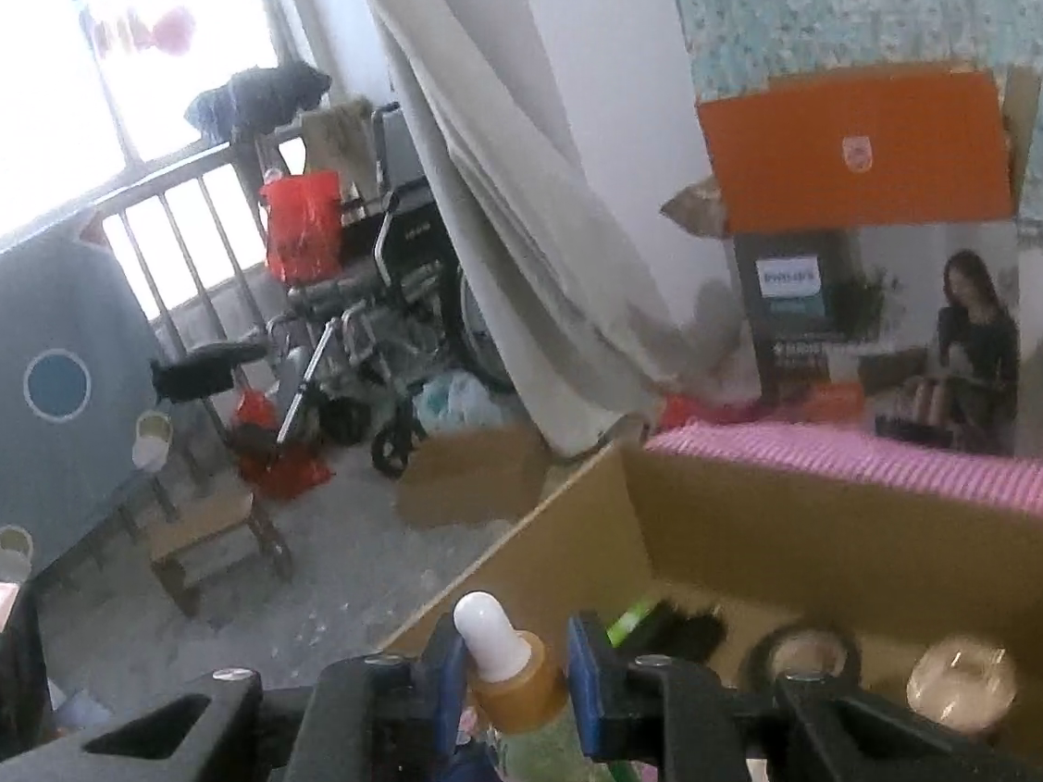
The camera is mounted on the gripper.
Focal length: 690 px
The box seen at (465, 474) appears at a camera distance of 1.49 m.
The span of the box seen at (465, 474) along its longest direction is 0.33 m.
